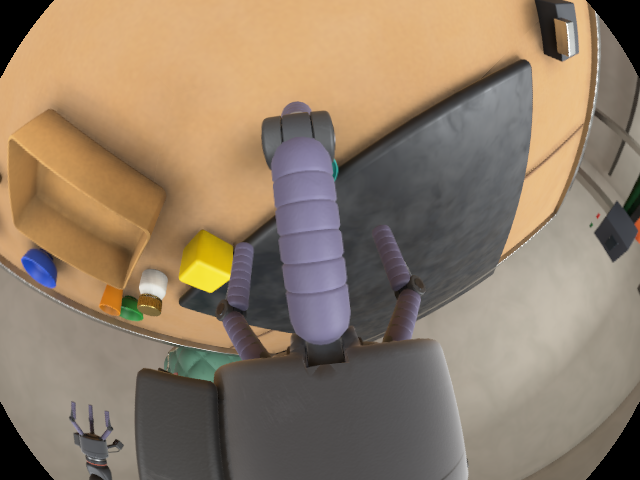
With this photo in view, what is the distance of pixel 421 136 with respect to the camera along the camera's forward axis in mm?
177

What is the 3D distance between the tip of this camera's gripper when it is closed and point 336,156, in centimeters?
9.5

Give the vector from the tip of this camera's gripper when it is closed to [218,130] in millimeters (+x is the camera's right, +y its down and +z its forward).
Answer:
(-78, -71, 19)

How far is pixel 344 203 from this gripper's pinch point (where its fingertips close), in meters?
0.099

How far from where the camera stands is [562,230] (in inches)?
49.44

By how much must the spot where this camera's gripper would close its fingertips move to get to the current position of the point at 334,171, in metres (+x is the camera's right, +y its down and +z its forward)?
(0.018, -0.029, 0.018)

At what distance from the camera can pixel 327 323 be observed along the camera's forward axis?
41mm

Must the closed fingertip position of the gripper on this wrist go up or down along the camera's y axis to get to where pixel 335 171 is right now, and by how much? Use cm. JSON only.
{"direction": "up", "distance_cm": 2.8}

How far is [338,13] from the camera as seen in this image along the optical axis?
9.6 centimetres

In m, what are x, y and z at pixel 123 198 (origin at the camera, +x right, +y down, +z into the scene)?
(-0.160, -0.034, 0.122)

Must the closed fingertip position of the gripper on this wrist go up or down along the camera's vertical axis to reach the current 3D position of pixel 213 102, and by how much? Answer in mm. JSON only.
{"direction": "up", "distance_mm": 88}

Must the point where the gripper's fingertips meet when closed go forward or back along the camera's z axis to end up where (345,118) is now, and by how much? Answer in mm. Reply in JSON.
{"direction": "forward", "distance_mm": 40}

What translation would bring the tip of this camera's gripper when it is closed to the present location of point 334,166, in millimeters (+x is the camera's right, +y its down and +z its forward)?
(17, -31, 15)

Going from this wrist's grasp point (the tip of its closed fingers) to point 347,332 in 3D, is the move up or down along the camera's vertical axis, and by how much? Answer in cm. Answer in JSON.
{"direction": "down", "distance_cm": 4.2}

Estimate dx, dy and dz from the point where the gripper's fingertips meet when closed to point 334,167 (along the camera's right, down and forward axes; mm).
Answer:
(17, -31, 15)

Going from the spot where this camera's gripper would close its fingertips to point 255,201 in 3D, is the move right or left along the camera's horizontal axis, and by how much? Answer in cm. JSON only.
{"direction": "left", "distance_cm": 6.0}

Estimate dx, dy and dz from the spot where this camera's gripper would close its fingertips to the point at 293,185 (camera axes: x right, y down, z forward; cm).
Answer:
(0.2, 1.0, -9.0)
